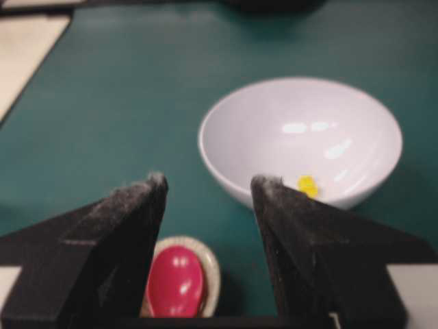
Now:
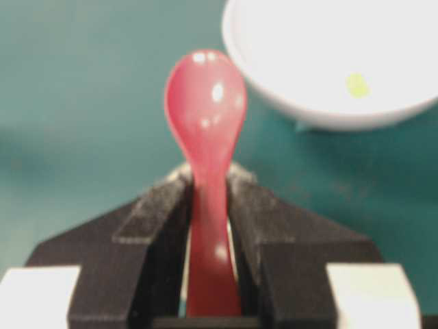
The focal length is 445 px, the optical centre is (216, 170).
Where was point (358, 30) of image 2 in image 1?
[313, 144]
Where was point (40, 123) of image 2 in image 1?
[46, 204]
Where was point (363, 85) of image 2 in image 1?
[313, 186]
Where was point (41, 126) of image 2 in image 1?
[46, 206]
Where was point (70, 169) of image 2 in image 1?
hidden
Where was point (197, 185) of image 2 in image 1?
moved
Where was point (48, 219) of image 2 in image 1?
hidden
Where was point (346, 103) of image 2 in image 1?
hidden
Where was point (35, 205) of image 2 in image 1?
hidden
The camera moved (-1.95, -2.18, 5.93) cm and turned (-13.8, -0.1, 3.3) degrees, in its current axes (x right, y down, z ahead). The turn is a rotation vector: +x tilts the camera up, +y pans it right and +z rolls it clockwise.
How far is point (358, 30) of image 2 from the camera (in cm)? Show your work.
Same point in image 1: (313, 144)
Lens distortion: small
Without the rotation = (313, 144) rotated by (13.8, 0.1, -3.3) degrees = (313, 27)
Disparity in x = 313 − 358 = -45 px
Pixels from centre = 313 − 216 = 97 px
Depth = (focal length × move right − pixels from centre × move ahead) / disparity = (445 × (-1.95) − 97 × 5.93) / (-45) = (-867.75 − 575.21) / (-45) = -1442.96 / (-45) = 32.1 cm
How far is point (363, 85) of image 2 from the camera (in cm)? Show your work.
Same point in image 1: (313, 186)
Lens distortion: small
Without the rotation = (313, 186) rotated by (13.8, 0.1, -3.3) degrees = (314, 72)
Disparity in x = 314 − 363 = -49 px
Pixels from centre = 314 − 216 = 98 px
Depth = (focal length × move right − pixels from centre × move ahead) / disparity = (445 × (-1.95) − 98 × 5.93) / (-49) = (-867.75 − 581.14) / (-49) = -1448.89 / (-49) = 29.6 cm
